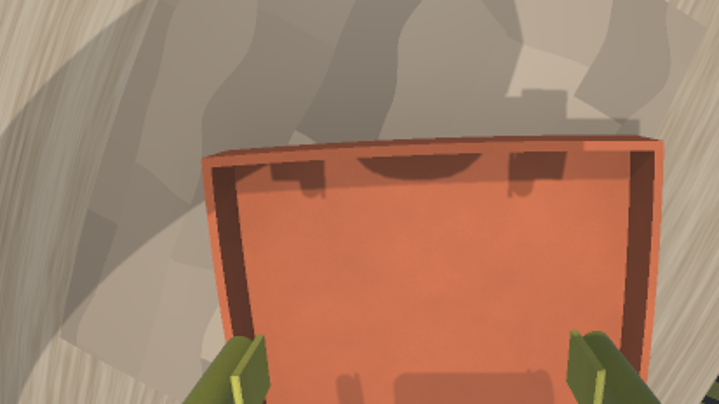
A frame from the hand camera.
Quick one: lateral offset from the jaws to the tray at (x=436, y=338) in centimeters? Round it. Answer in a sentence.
Compared with the fingertips, the tray sits off to the side by 1 cm to the right.
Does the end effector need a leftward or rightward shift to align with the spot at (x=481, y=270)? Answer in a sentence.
Aligning the TCP with the spot at (x=481, y=270) requires a shift to the right.
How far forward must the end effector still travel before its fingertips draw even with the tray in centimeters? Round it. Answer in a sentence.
Counting only the direction the gripper points, the tray is ahead of the jaw tips by 13 cm.
